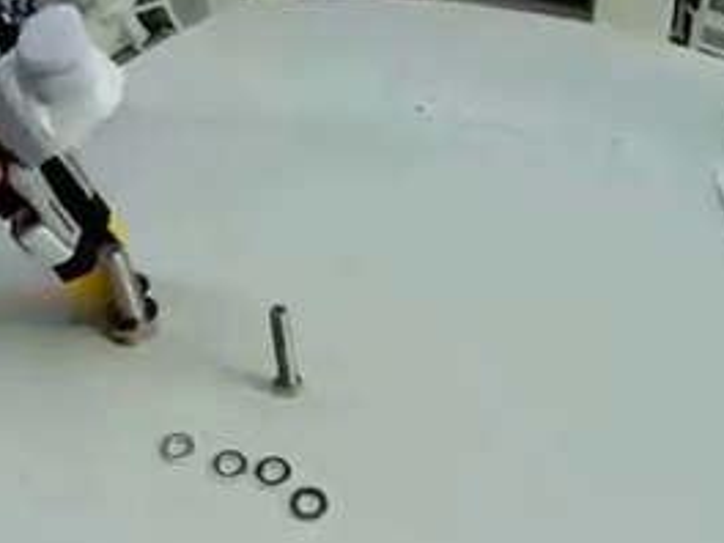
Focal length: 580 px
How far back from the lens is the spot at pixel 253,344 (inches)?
14.0 inches

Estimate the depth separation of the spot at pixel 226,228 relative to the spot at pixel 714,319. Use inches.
3.0 inches

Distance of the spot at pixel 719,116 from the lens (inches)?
27.3 inches

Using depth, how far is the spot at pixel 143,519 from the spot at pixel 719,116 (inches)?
33.2 inches

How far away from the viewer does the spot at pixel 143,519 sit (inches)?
10.2 inches

